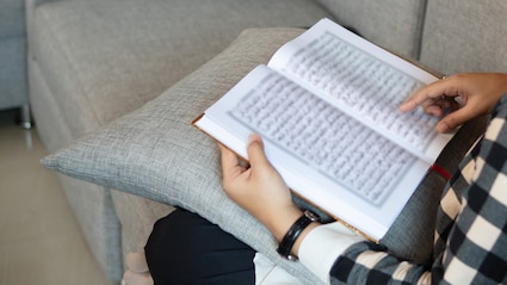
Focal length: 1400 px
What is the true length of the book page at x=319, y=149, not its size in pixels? 23 cm.
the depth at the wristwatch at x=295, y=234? 151 cm.
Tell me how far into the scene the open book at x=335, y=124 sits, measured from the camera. 159 cm.
